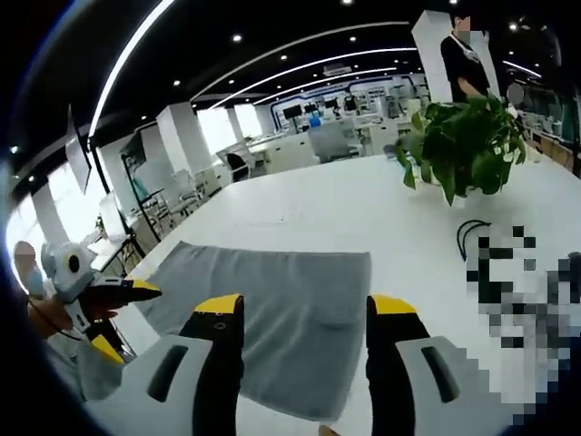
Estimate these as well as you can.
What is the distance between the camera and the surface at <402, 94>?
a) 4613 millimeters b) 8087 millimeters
a
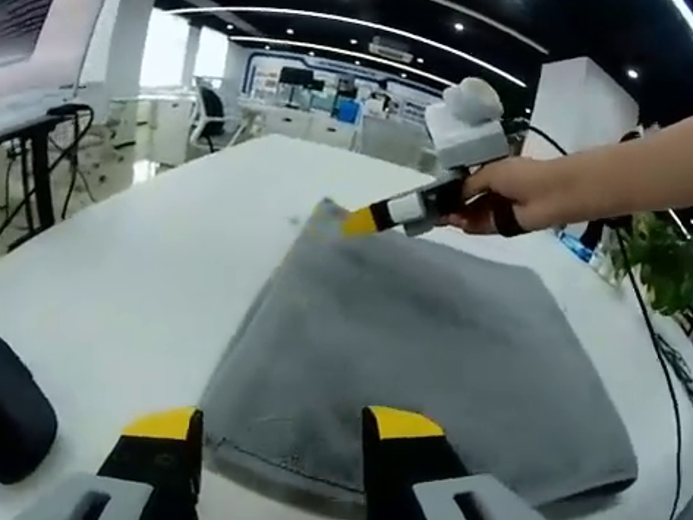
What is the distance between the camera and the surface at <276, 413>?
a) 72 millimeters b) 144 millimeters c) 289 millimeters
b
